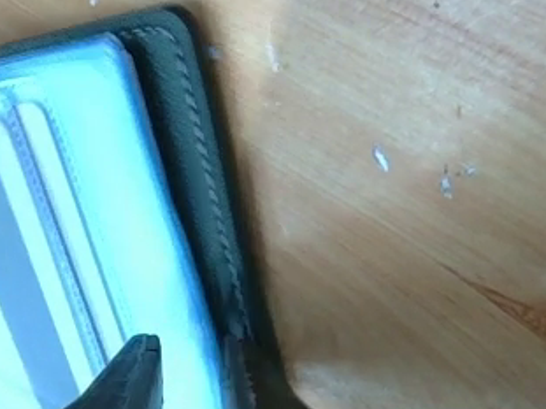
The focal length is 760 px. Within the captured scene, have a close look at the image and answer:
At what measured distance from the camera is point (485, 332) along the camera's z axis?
4.72 inches

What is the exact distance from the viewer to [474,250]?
0.116 metres

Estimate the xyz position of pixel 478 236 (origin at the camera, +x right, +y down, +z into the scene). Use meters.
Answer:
(0.030, 0.005, 0.115)

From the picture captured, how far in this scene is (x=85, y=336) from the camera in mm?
161

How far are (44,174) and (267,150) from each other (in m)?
0.046

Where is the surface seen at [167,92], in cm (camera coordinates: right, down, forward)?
(-1.9, -2.0, 13.3)

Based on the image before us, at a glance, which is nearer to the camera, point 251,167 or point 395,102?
point 395,102

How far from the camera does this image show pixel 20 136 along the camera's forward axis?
143mm

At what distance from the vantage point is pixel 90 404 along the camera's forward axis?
0.100 metres

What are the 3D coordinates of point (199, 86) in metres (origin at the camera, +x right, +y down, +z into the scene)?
(-0.013, -0.020, 0.130)

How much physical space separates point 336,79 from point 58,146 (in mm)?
56

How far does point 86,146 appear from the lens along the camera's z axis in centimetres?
14.0

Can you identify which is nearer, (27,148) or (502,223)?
(502,223)

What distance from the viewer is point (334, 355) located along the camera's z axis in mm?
141

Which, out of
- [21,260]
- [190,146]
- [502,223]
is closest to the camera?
[502,223]

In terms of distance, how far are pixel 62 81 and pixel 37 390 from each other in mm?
81

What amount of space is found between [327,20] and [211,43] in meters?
0.023

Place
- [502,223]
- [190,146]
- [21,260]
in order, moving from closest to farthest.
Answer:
[502,223] → [190,146] → [21,260]

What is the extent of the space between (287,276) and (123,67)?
0.048 m

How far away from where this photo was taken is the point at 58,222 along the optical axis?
149 millimetres

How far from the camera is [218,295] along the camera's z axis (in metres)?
0.146

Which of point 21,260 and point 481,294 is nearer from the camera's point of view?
point 481,294

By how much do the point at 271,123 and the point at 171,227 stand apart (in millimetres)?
28
